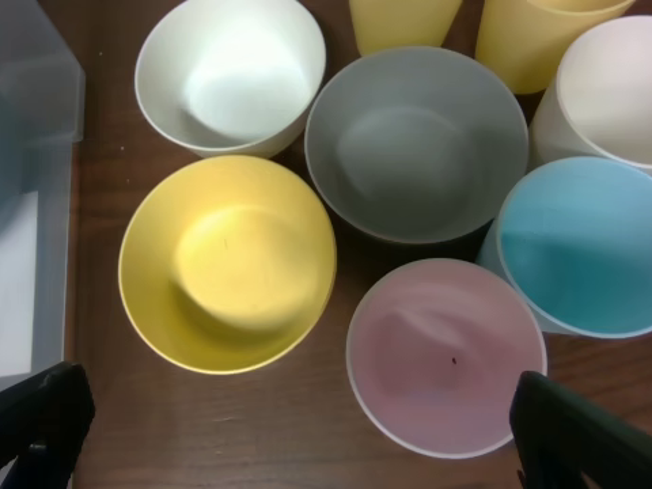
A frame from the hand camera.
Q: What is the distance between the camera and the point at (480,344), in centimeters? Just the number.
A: 23.9
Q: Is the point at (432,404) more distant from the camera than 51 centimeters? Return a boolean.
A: false
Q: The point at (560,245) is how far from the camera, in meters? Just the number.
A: 0.257
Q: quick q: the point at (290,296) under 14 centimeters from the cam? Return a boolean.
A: false
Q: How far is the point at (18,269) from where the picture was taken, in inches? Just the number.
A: 11.0
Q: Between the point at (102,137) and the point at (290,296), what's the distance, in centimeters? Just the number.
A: 18.3
